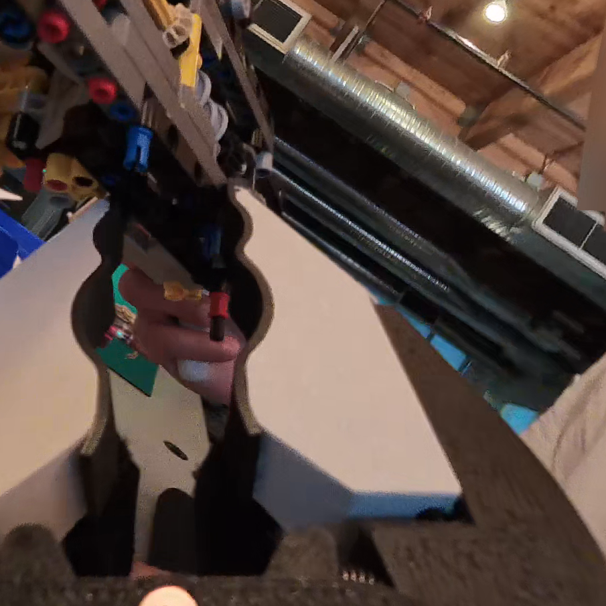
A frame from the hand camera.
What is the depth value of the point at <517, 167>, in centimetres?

The camera is 477.5 centimetres from the point at <517, 167>.

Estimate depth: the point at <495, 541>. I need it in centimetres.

Close to 7.0 centimetres.

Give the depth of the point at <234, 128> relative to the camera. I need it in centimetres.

Roughly 16.2 centimetres.

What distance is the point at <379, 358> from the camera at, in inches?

I'd estimate 3.5 inches.

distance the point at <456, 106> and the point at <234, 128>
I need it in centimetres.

Just about 486.8 centimetres.

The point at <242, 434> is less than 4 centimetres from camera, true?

No

